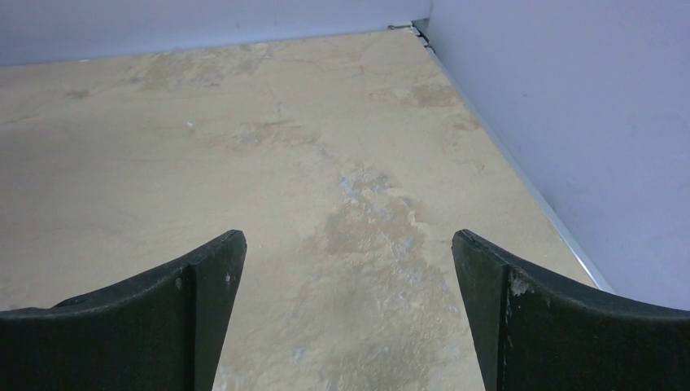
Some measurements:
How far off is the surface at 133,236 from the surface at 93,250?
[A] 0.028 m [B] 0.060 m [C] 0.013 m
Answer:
[A]
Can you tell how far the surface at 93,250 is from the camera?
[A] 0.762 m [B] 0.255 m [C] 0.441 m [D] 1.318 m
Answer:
[B]
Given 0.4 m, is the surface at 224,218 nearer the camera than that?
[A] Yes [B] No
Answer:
[A]
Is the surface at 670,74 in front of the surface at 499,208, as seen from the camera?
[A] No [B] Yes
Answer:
[B]
